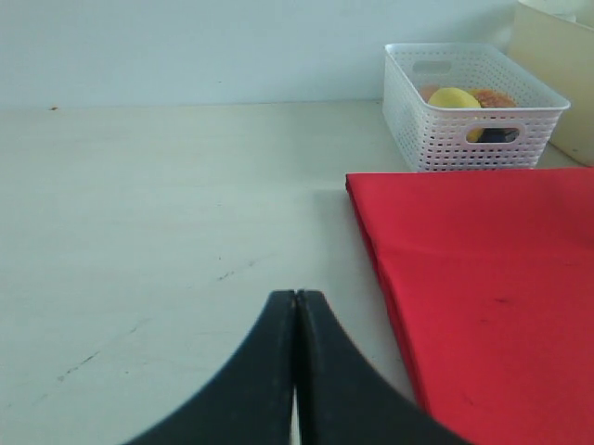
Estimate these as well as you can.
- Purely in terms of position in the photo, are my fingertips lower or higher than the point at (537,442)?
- Higher.
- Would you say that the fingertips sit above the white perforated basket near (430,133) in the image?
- No.
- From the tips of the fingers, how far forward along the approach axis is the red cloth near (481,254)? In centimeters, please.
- Approximately 23.8 cm.
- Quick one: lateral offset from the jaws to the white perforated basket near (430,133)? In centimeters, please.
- Right by 13.4 cm.
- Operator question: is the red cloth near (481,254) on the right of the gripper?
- Yes.
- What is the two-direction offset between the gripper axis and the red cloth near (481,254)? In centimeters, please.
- Right by 15.1 cm, then down by 10.1 cm.
